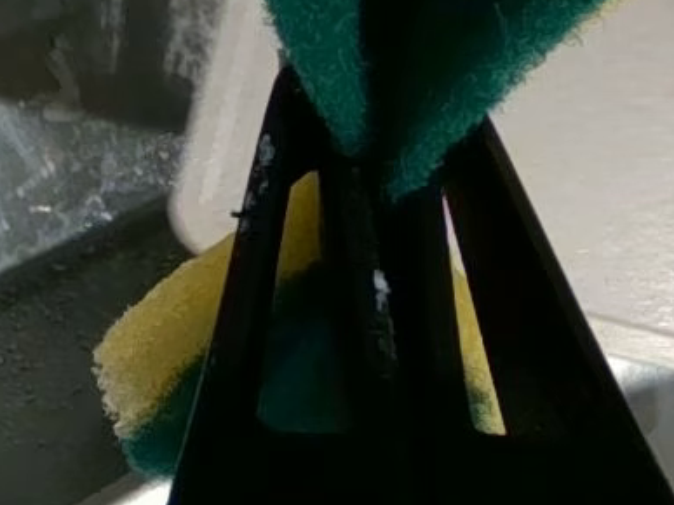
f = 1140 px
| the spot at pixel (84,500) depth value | 35.8 cm |
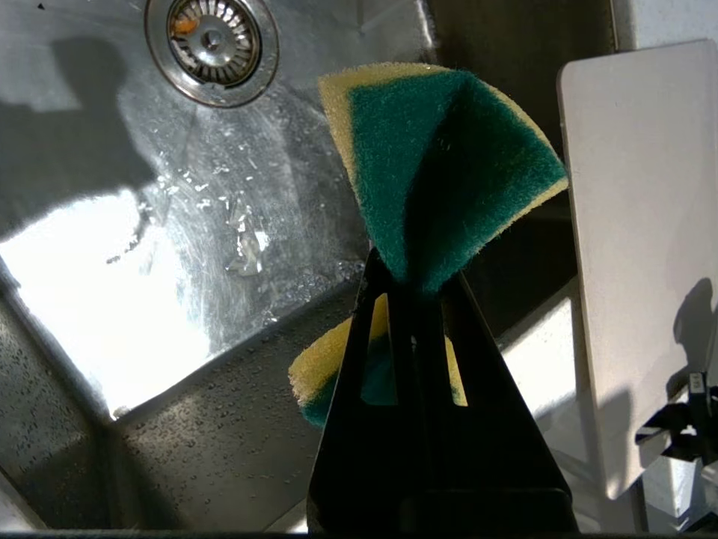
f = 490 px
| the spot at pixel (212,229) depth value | 44.5 cm |
